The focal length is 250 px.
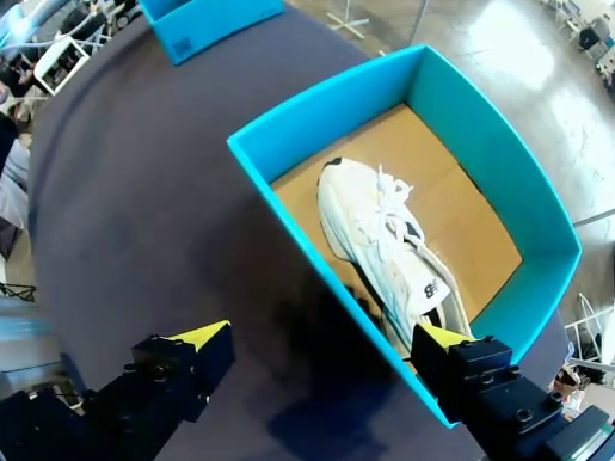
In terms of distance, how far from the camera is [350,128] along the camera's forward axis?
1.188 feet

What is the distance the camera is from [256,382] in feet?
1.020

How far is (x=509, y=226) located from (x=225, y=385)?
519mm

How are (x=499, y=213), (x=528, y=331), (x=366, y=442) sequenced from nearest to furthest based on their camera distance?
(x=528, y=331) → (x=366, y=442) → (x=499, y=213)

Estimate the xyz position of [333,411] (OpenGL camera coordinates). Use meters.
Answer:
(0.034, -0.264, -0.297)

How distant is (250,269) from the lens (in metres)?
0.343

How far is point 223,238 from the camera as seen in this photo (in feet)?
1.157

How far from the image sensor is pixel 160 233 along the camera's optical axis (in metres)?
0.359

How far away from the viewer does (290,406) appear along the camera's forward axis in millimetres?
302

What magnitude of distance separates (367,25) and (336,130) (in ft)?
6.045

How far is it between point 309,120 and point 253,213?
15.4 cm

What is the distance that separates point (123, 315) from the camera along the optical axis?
0.335 m

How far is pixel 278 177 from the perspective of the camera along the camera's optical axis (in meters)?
0.361

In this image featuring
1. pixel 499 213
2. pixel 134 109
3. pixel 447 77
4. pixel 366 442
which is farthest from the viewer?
pixel 134 109

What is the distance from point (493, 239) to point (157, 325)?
1.849 ft

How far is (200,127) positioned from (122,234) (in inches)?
9.33

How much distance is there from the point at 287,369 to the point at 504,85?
2401 mm

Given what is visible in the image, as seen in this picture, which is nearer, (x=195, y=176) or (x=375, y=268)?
(x=375, y=268)

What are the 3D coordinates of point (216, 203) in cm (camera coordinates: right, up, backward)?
(-13.8, 4.1, -36.3)

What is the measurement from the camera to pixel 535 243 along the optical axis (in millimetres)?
273

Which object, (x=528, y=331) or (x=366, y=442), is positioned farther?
(x=366, y=442)

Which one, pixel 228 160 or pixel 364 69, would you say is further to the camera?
pixel 228 160

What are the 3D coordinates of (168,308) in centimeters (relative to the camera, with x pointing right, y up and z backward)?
(-21.7, -11.9, -33.6)
